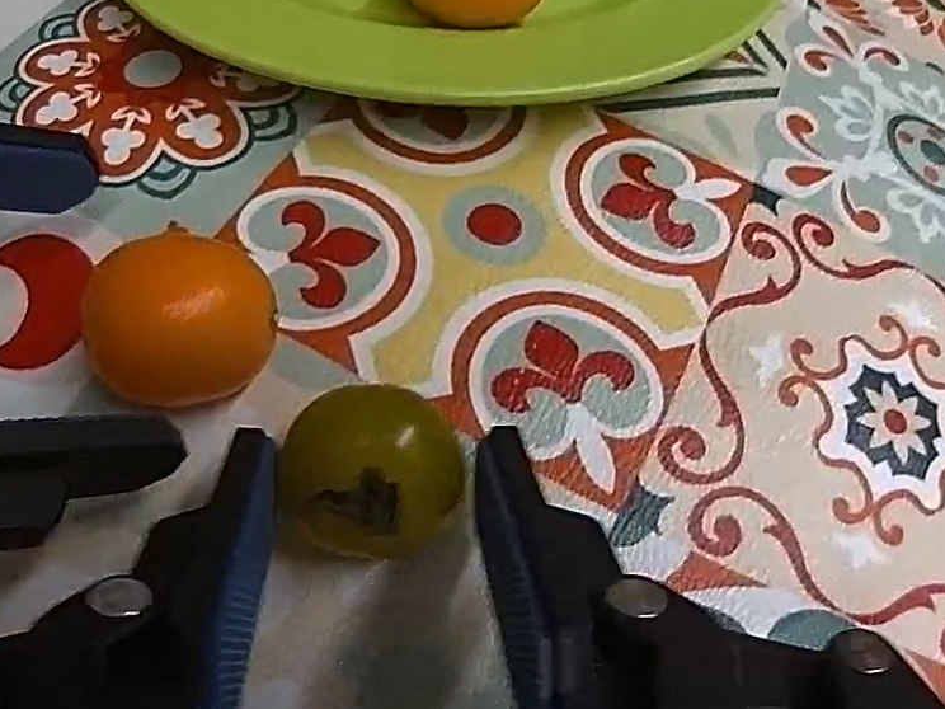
If you widened the canvas to add room next to the green tomato at column 370, row 470 on the side away from the loose orange at column 180, row 319, which edge would you extend, right or left?
a. left
b. right
Answer: b
Would a rightward swipe starting at the loose orange at column 180, row 319, as seen by the camera, head toward the green tomato at column 370, row 470?
a. yes
b. no
Answer: a
